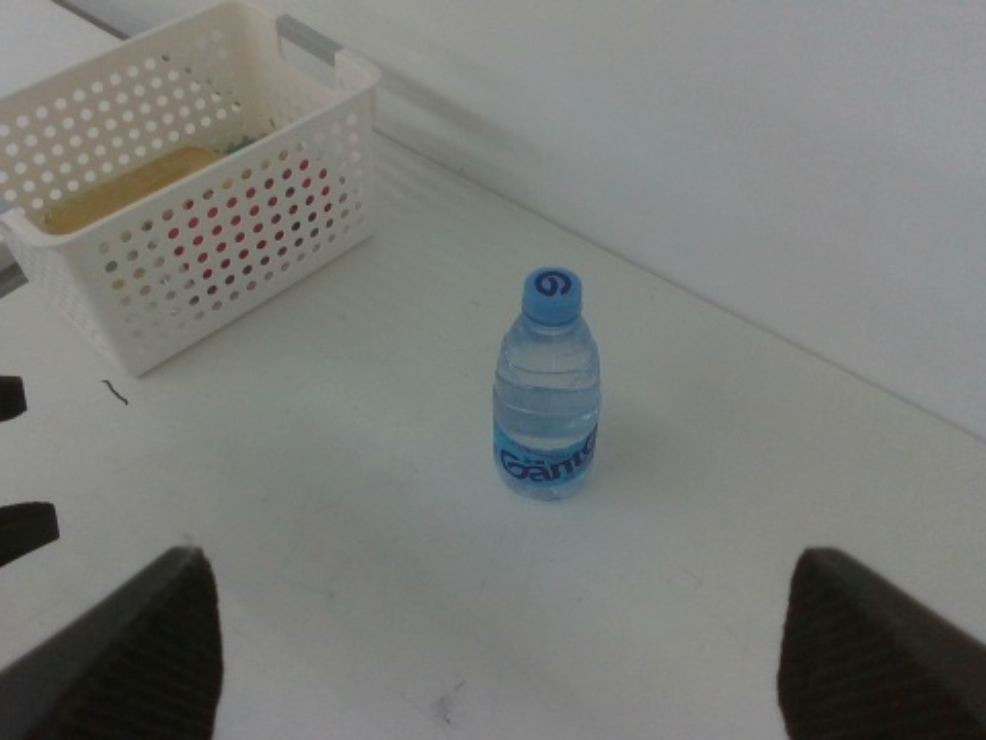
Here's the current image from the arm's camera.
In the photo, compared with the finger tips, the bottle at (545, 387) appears higher.
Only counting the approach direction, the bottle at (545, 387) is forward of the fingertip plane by 37.8 cm.
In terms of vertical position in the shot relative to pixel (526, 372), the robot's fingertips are further down.
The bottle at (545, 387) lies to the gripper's right.
